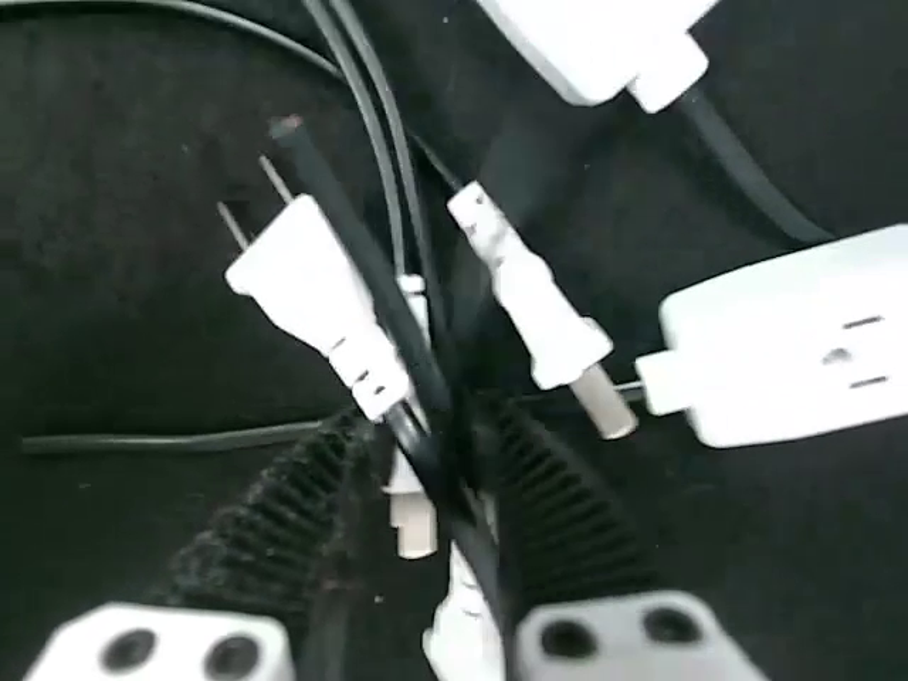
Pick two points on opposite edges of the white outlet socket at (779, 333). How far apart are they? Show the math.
Actual size ~ 3.4 cm
Edges: (763, 261), (804, 437)
Size in pixels = sqrt((804 - 763)**2 + (437 - 261)**2) = 181 px
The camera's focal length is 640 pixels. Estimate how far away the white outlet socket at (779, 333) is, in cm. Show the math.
Depth = focal length * actual size / size in pixels = 640 * 3.4 / 181 = 12.0 cm
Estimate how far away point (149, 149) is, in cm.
12.3
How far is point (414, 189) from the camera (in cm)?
11.9
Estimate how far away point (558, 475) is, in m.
0.10
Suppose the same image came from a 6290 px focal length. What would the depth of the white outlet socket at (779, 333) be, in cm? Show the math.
Depth = focal length * actual size / size in pixels = 6290 * 3.4 / 181 = 118.2 cm
